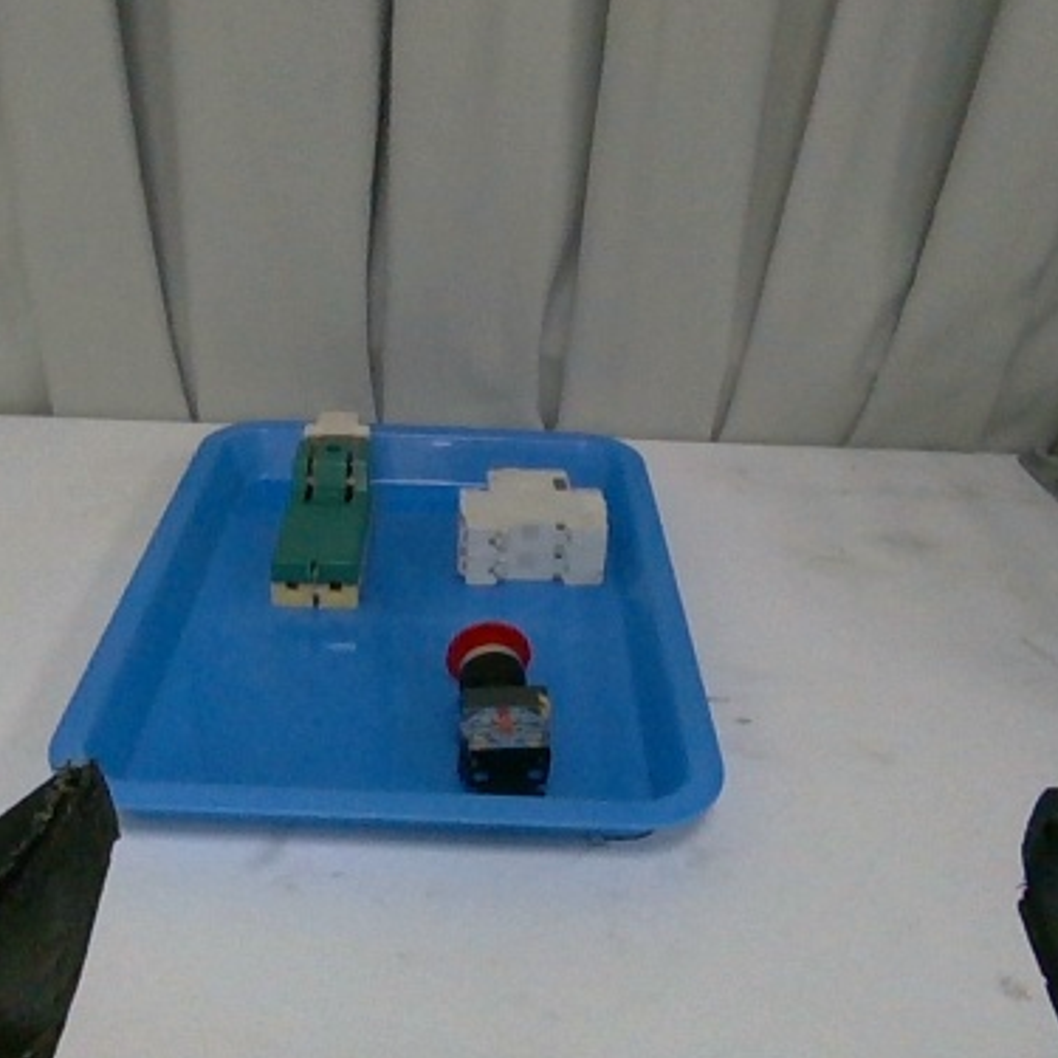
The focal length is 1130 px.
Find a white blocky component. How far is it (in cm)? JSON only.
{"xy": [534, 526], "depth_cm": 58.9}
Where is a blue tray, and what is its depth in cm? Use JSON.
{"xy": [227, 706], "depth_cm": 50.9}
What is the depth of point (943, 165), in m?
0.63
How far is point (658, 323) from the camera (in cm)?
68.0
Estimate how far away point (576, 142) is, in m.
0.62
